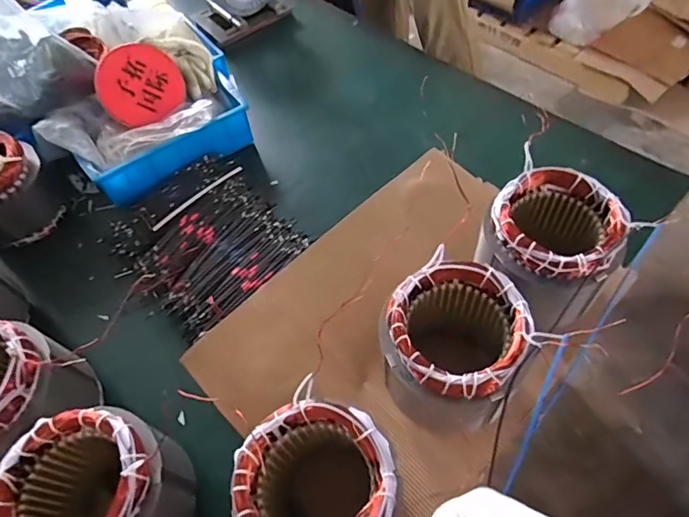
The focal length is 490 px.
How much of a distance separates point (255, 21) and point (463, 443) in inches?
37.14

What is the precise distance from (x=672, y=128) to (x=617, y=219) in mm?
2030

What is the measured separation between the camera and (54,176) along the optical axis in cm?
90.2

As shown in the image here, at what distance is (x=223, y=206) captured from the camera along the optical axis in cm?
76.6

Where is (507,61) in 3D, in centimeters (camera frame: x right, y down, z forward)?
(83.4, -100.7, 248.9)

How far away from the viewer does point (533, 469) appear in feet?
4.278

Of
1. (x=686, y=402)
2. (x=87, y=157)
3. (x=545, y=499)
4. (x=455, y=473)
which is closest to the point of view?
(x=455, y=473)

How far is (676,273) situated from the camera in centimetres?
175.2

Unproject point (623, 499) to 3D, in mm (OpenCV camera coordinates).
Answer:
(742, 641, 1296)

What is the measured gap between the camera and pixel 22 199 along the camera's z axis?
76.3cm

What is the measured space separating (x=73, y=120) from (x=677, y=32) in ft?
8.540

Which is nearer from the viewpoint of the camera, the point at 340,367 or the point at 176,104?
the point at 340,367

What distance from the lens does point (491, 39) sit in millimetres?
2457

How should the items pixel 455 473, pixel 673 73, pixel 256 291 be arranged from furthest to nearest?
1. pixel 673 73
2. pixel 256 291
3. pixel 455 473

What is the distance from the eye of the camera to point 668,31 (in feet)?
7.396

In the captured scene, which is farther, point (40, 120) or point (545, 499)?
point (545, 499)

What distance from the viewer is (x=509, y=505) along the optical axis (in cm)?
36.8

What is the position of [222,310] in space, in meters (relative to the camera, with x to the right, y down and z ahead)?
(-0.165, 0.071, 0.660)

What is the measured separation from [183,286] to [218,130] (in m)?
0.273

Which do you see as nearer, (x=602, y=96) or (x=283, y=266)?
(x=283, y=266)

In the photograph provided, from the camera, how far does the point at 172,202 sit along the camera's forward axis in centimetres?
79.5

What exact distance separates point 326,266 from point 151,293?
0.272 meters

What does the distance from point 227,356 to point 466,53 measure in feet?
4.220
